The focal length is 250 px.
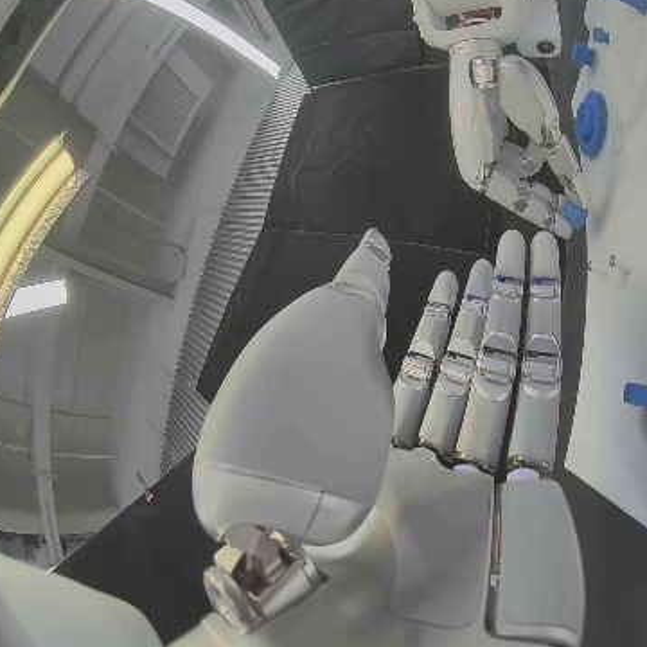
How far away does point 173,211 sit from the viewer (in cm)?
183.6

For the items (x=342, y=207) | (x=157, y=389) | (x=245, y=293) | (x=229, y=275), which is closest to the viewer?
(x=342, y=207)

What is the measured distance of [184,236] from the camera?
1779 millimetres

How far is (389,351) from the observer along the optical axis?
737 mm

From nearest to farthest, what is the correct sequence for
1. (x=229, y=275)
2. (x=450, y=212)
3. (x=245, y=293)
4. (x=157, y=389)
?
(x=450, y=212)
(x=245, y=293)
(x=229, y=275)
(x=157, y=389)

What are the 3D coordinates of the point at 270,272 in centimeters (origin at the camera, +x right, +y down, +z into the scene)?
(-24.2, -18.2, 107.9)

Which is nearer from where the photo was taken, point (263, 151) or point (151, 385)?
point (263, 151)

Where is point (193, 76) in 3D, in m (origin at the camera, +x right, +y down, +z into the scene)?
(-1.233, -1.682, 1.568)

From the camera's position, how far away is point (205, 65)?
162.4cm

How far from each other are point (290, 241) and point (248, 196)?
62.4cm

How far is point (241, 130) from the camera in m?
1.645

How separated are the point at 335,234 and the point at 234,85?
1956 millimetres

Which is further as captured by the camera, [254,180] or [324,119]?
[254,180]

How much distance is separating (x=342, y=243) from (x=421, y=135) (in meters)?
0.470

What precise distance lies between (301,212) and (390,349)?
63.3 cm

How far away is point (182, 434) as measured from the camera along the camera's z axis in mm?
1564

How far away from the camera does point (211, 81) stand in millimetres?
1719

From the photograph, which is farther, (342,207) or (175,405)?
(175,405)

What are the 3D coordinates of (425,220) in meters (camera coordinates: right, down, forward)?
(0.334, -0.278, 0.729)

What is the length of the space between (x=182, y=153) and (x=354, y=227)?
6.502ft

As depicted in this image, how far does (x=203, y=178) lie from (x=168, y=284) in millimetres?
746

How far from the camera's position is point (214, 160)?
67.85 inches

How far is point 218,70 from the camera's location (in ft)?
5.707
